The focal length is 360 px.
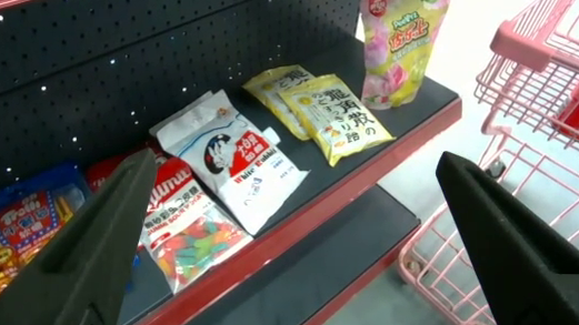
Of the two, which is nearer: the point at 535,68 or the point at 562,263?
the point at 562,263

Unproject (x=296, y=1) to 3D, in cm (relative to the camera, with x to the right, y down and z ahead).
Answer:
(1.2, -30.3, 69.7)

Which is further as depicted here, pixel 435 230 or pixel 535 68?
pixel 435 230

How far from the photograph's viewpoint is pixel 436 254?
37.23 inches

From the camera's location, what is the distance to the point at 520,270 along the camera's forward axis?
8.7 centimetres

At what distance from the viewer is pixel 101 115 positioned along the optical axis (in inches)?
21.75

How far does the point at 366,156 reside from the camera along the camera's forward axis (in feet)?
1.99

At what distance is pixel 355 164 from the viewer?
59.5 cm

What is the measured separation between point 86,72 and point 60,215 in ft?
0.67

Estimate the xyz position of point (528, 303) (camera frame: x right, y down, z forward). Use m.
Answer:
(0.055, 0.033, 0.084)

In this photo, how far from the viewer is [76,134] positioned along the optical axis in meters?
0.54

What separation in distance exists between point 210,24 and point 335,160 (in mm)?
304

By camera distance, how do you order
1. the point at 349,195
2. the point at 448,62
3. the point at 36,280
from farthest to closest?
the point at 448,62 > the point at 349,195 > the point at 36,280

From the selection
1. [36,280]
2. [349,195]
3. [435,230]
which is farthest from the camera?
[435,230]

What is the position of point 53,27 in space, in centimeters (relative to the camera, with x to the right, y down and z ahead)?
(-30.1, -17.3, 45.1)

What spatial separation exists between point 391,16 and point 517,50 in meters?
0.20

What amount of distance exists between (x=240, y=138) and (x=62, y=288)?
0.50m

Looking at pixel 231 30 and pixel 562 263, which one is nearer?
pixel 562 263

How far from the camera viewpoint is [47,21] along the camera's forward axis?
1.452 ft

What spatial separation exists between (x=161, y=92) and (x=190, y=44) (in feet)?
0.30

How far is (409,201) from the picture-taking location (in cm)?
103.9

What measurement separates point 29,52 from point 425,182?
99.0 cm

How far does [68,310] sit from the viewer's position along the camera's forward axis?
65 millimetres
